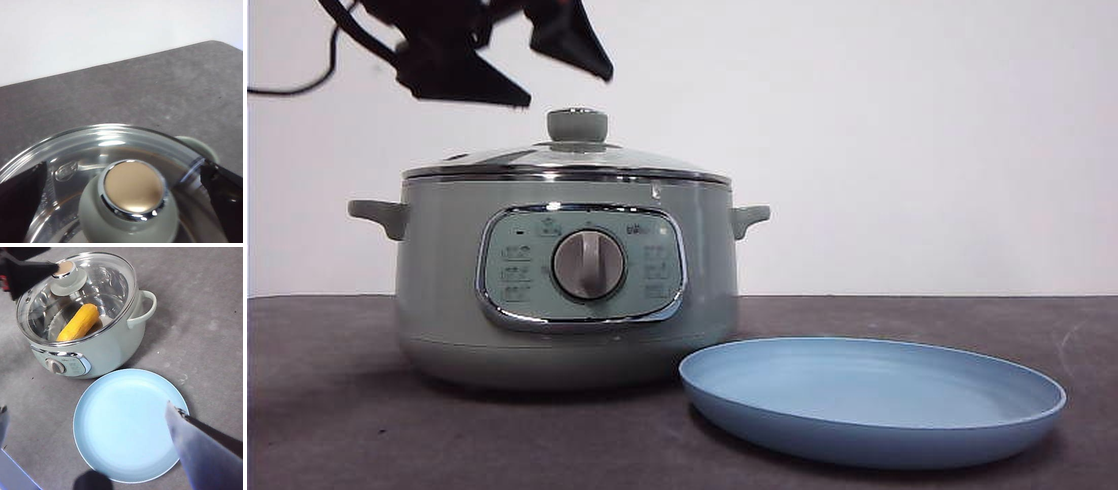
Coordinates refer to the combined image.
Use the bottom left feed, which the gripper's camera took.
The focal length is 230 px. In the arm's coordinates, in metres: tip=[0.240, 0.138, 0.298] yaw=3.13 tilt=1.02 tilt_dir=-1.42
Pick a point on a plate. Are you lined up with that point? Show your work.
Plate: at (128, 421)
Going straight down, the gripper lands at: (133, 489)
Offset right in the picture ~ 0.004 m
Offset up in the picture ~ 0.106 m
Picture right, in the arm's axes = (cos(yaw), sin(yaw)) = (cos(3.13), sin(3.13)) = (-1.000, 0.012)
Picture up, in the arm's axes = (-sin(yaw), cos(yaw)) = (-0.012, -1.000)
Move = offset right * picture right + offset up * picture up = 0.004 * (-1.000, 0.012) + 0.106 * (-0.012, -1.000) = (-0.005, -0.106) m
New position = tip + move = (0.240, 0.138) + (-0.005, -0.106) = (0.235, 0.032) m
Distance to move = sqrt((-0.005)**2 + (-0.106)**2) = 0.106 m
Lined up (within 0.02 m)? 0.106 >= 0.02, so no
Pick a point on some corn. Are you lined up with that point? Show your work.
Corn: at (78, 322)
Going straight down, the gripper lands at: (133, 489)
Offset right in the picture ~ -0.071 m
Offset up in the picture ~ 0.288 m
Picture right, in the arm's axes = (cos(yaw), sin(yaw)) = (cos(3.13), sin(3.13)) = (-1.000, 0.012)
Picture up, in the arm's axes = (-sin(yaw), cos(yaw)) = (-0.012, -1.000)
Move = offset right * picture right + offset up * picture up = -0.071 * (-1.000, 0.012) + 0.288 * (-0.012, -1.000) = (0.068, -0.289) m
New position = tip + move = (0.240, 0.138) + (0.068, -0.289) = (0.308, -0.151) m
Distance to move = sqrt(0.068**2 + (-0.289)**2) = 0.297 m
Lined up (within 0.02 m)? 0.297 >= 0.02, so no
